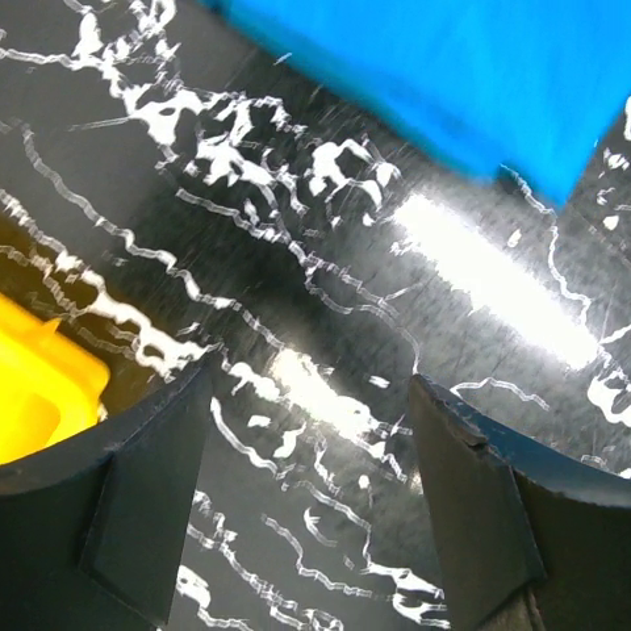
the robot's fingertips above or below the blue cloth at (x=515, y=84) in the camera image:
below
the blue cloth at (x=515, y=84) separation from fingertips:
7.1 inches
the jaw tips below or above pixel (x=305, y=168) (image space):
below
